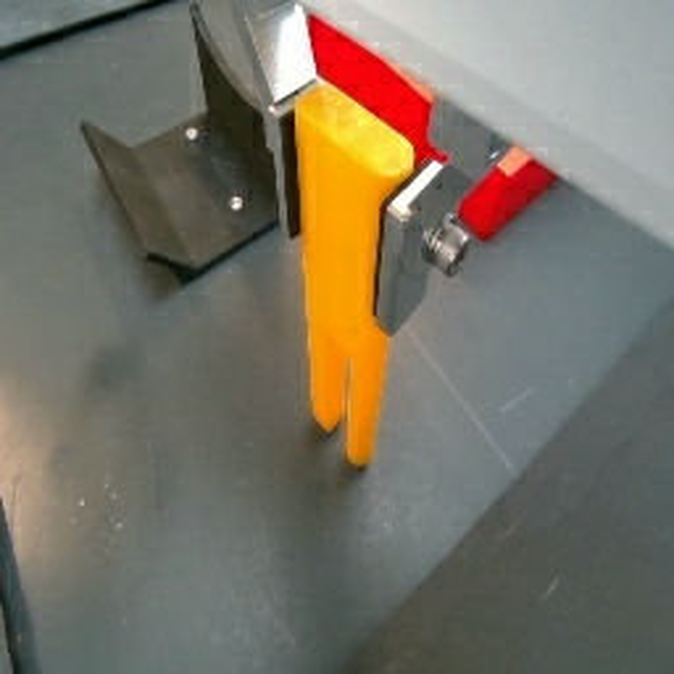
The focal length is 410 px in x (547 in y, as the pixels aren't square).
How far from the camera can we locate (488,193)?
29.7 cm

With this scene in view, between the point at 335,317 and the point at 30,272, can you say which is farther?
the point at 30,272

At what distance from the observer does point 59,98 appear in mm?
375

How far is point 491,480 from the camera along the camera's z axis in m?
0.240

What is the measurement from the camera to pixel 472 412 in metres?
0.258

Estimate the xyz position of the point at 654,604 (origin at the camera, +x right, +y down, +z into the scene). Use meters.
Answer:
(0.119, 0.074, 0.150)

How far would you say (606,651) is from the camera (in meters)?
0.145

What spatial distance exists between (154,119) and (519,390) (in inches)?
13.58

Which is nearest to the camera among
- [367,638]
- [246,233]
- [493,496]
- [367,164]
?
[367,164]

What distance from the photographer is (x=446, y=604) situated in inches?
7.52

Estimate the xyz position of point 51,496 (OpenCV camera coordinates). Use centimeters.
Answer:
(-15.4, 6.6, 22.6)

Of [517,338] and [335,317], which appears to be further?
[517,338]

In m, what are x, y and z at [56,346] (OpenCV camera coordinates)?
(-0.178, 0.004, 0.266)

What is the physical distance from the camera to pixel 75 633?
0.654 ft

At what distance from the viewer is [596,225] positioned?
33.2 cm

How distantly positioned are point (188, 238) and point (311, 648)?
21.8 centimetres

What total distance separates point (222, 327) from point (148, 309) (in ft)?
0.173

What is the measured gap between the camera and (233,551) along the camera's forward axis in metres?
0.218

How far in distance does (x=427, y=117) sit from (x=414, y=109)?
0.048 ft

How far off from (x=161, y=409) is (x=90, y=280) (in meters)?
0.100

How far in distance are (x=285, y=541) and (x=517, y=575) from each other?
0.115 m

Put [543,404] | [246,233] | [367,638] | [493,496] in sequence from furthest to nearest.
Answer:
[246,233] → [543,404] → [493,496] → [367,638]

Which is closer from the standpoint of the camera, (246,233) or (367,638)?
(367,638)
